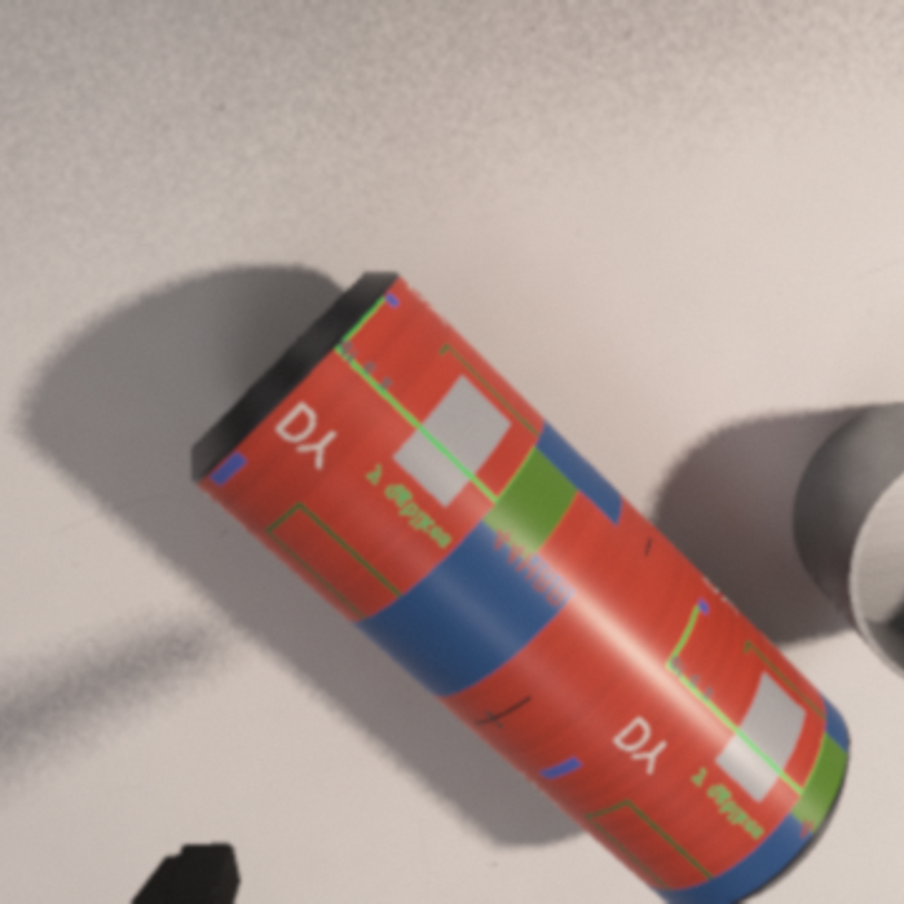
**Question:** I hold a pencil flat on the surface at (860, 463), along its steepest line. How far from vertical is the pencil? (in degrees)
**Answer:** 1

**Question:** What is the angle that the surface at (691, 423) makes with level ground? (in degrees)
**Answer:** 0

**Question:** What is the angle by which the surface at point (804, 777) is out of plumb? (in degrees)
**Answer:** 55

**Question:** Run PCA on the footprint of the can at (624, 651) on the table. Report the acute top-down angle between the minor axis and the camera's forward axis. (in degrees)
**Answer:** 45

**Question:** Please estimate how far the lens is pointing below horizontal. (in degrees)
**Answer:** 77

